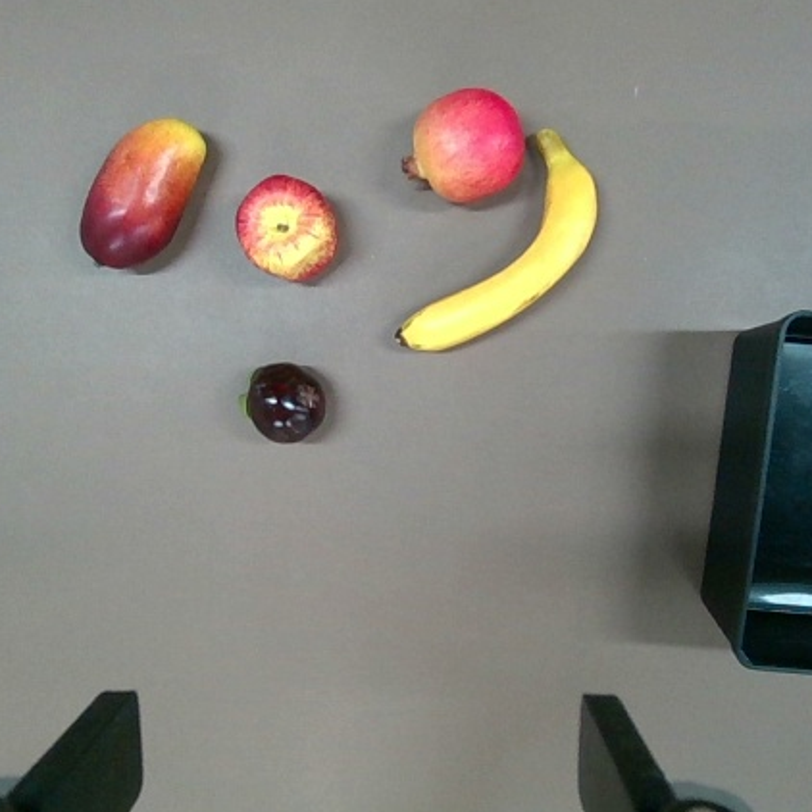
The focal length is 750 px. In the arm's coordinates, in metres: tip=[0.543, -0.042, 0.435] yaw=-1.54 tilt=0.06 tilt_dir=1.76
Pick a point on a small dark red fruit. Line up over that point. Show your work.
Small dark red fruit: pixel (281, 403)
Where the gripper would land: (425, 474)
Gap right in the image ≈ -0.102 m
Gap up in the image ≈ 0.062 m
Image right, in the arm's axes = (cos(yaw), sin(yaw)) = (cos(-1.54), sin(-1.54)) = (0.031, -1.000)
Image up, in the arm's axes = (-sin(yaw), cos(yaw)) = (1.000, 0.031)
Move = gap right × image right + gap up × image up = -0.102 × (0.031, -1.000) + 0.062 × (1.000, 0.031) = (0.059, 0.104) m
Goal = tip + move = (0.543, -0.042) + (0.059, 0.104) = (0.602, 0.062) m
Distance to move = √(0.059² + 0.104²) = 0.120 m
Lined up before the move (within 0.02 m)? 0.120 ≥ 0.02, so no
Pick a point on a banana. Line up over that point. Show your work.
Banana: pixel (458, 318)
Where the gripper would land: (425, 474)
Gap right in the image ≈ 0.029 m
Gap up in the image ≈ 0.121 m
Image right, in the arm's axes = (cos(yaw), sin(yaw)) = (cos(-1.54), sin(-1.54)) = (0.031, -1.000)
Image up, in the arm's axes = (-sin(yaw), cos(yaw)) = (1.000, 0.031)
Move = gap right × image right + gap up × image up = 0.029 × (0.031, -1.000) + 0.121 × (1.000, 0.031) = (0.122, -0.025) m
Goal = tip + move = (0.543, -0.042) + (0.122, -0.025) = (0.665, -0.067) m
Distance to move = √(0.122² + (-0.025)²) = 0.125 m
Lined up before the move (within 0.02 m)? 0.125 ≥ 0.02, so no
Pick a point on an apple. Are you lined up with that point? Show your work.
Apple: pixel (287, 220)
Where the gripper would land: (425, 474)
Gap right in the image ≈ -0.090 m
Gap up in the image ≈ 0.190 m
Image right, in the arm's axes = (cos(yaw), sin(yaw)) = (cos(-1.54), sin(-1.54)) = (0.031, -1.000)
Image up, in the arm's axes = (-sin(yaw), cos(yaw)) = (1.000, 0.031)
Move = gap right × image right + gap up × image up = -0.090 × (0.031, -1.000) + 0.190 × (1.000, 0.031) = (0.187, 0.096) m
Goal = tip + move = (0.543, -0.042) + (0.187, 0.096) = (0.730, 0.054) m
Distance to move = √(0.187² + 0.096²) = 0.210 m
Lined up (within 0.02 m)? 0.210 ≥ 0.02, so no
